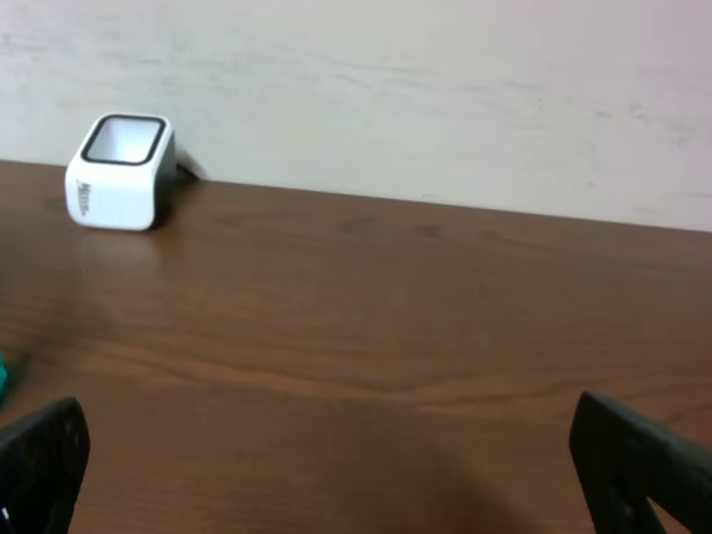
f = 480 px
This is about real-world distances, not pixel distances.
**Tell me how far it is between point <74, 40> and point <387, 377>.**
505 mm

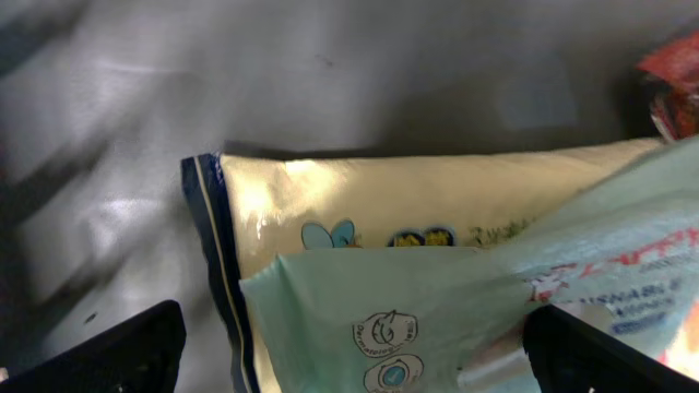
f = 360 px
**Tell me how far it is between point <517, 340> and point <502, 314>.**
12 mm

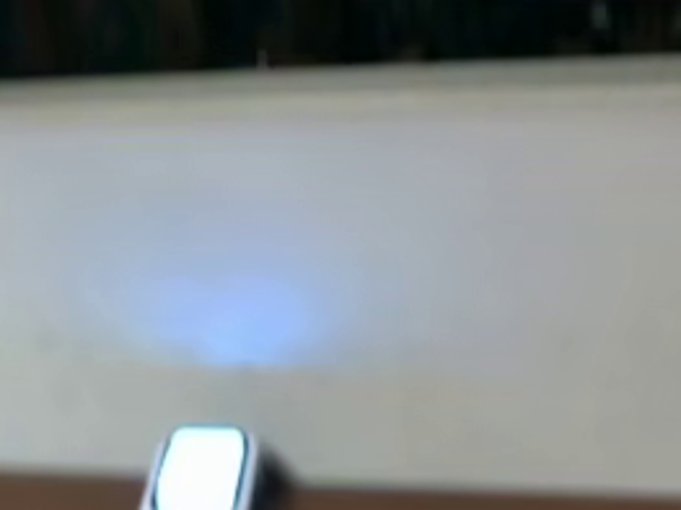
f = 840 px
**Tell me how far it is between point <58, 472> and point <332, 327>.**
323 mm

